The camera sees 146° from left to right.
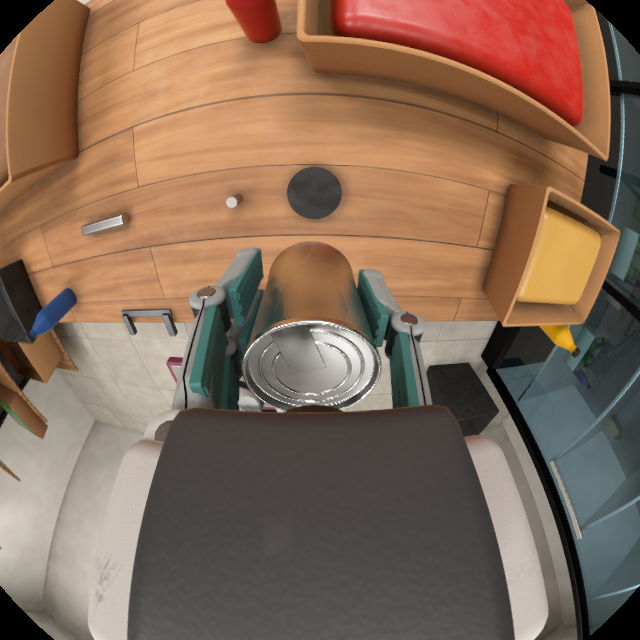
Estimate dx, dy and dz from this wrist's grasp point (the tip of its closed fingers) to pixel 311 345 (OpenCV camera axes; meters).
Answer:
(0.002, 0.021, -0.040)

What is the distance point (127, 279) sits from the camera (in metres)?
0.51

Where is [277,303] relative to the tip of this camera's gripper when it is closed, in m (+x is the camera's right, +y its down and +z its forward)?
(-0.012, 0.005, -0.032)

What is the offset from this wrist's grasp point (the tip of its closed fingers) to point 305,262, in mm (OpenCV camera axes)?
(-3, -17, -7)

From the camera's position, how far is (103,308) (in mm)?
549

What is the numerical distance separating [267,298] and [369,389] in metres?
0.06

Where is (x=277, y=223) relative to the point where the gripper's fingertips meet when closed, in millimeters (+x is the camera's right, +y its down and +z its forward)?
(-78, -176, 328)

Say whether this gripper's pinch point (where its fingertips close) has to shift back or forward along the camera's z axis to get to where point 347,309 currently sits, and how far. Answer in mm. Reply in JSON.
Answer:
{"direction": "back", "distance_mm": 35}

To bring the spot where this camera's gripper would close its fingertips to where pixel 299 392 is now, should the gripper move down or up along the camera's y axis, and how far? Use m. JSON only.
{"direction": "down", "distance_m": 0.045}

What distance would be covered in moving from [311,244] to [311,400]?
0.298 feet

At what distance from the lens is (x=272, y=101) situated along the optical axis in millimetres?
317

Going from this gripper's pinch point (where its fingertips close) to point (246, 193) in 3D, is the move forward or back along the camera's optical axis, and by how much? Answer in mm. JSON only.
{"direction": "forward", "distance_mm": 288}

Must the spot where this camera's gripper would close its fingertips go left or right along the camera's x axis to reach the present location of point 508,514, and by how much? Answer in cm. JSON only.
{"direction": "right", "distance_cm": 3.8}

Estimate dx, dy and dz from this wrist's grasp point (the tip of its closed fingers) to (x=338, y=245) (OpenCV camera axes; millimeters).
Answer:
(42, -139, 360)

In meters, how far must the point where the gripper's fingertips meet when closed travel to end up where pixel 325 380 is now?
0.05

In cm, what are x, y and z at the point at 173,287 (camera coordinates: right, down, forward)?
(-35.2, -7.8, 52.9)

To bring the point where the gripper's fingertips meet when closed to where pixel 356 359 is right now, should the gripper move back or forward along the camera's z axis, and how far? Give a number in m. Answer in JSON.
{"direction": "back", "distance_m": 0.032}

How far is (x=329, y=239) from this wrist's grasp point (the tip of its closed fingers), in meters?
0.38

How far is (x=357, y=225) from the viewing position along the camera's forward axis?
46.8 cm

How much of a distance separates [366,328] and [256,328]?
4.4 cm
